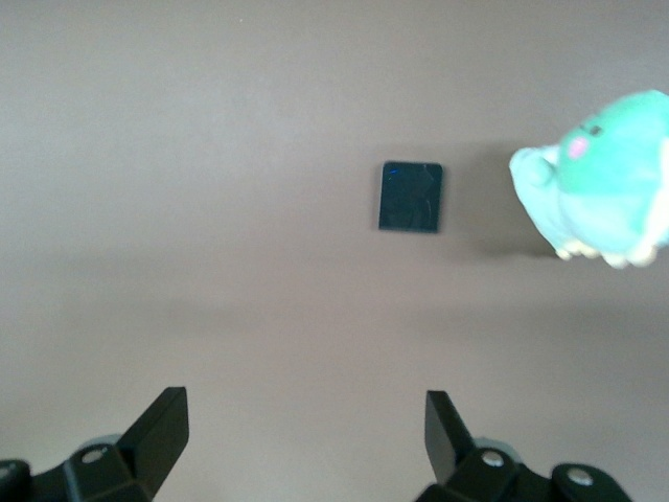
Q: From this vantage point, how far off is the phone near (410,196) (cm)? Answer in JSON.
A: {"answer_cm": 49.3}
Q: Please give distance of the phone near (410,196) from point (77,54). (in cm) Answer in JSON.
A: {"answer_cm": 46.7}
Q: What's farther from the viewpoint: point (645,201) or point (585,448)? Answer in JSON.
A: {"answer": "point (585,448)"}
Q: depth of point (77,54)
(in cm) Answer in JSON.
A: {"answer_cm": 52.2}
